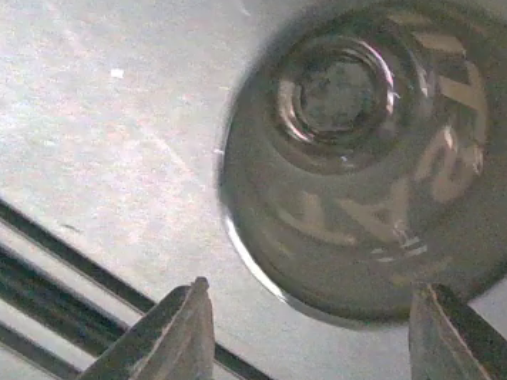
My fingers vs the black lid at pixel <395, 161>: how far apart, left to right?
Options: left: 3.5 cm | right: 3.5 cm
right: 3.5 cm

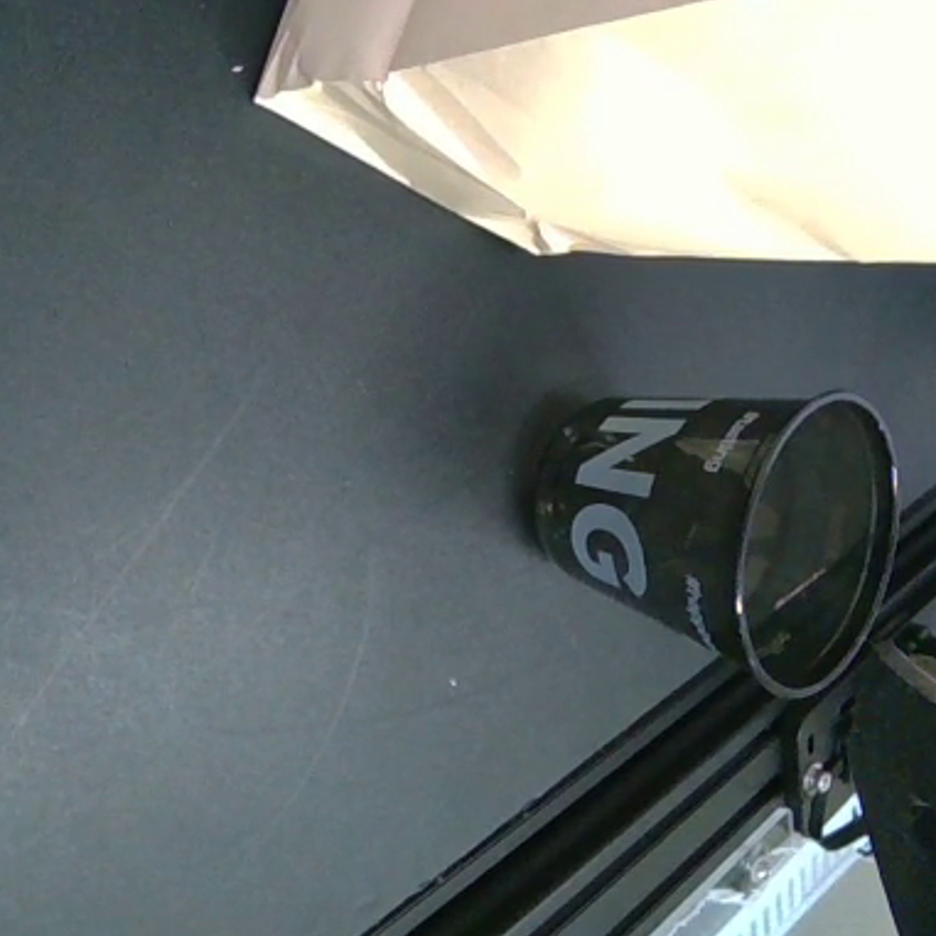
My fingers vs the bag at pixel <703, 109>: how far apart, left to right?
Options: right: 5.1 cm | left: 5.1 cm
right: 5.1 cm

